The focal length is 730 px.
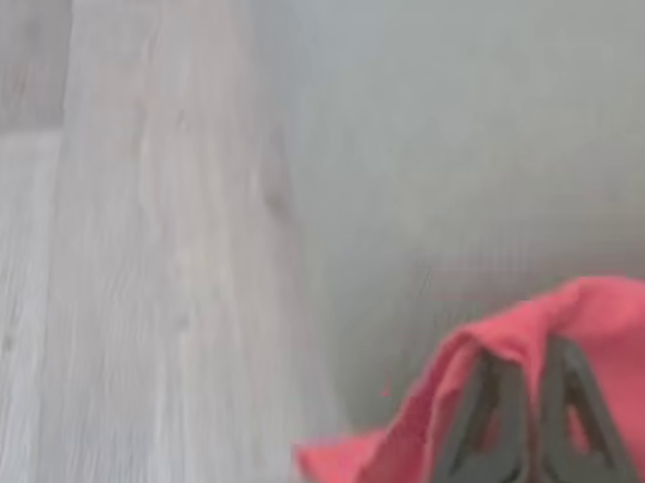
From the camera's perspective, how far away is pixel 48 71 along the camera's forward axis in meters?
1.169

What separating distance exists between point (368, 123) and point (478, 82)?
0.266ft

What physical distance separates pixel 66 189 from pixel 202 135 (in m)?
0.179

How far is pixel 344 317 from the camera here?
519 millimetres

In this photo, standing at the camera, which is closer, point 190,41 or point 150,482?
point 150,482

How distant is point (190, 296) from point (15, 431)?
21.2cm

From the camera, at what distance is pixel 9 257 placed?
92.1cm

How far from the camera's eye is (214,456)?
73.3 cm

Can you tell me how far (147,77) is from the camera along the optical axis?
45.55 inches

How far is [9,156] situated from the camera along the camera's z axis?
1044mm

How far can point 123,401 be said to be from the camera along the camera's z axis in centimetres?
78.3

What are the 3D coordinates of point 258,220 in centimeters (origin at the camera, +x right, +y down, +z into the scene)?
(-7.3, -2.4, 95.0)

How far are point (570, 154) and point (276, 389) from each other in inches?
17.05

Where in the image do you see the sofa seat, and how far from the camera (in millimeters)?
[543,27], 547 millimeters

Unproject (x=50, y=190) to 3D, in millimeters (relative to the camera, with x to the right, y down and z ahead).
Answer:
(-314, -58, 995)

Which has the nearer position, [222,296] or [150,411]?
[150,411]

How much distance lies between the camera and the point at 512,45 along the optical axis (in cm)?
53.5

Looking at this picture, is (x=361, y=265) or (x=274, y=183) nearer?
(x=361, y=265)
